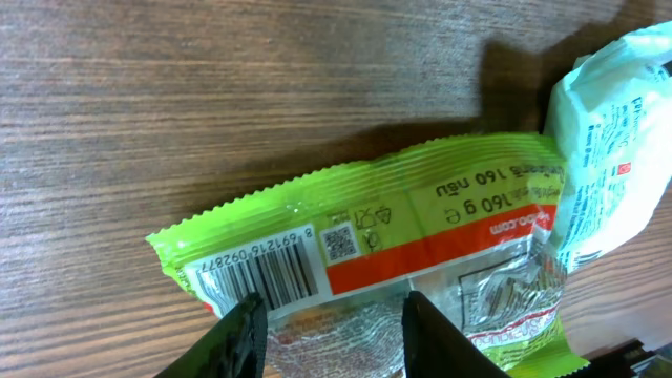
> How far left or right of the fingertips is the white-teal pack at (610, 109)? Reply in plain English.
Best guess: 8.7cm to the right.
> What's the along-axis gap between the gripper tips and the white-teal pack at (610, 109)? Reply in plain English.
3.6cm.
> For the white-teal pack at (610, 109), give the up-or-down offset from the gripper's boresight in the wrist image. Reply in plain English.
A correction of 4.8cm up.
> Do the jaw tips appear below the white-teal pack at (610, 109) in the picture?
Yes.
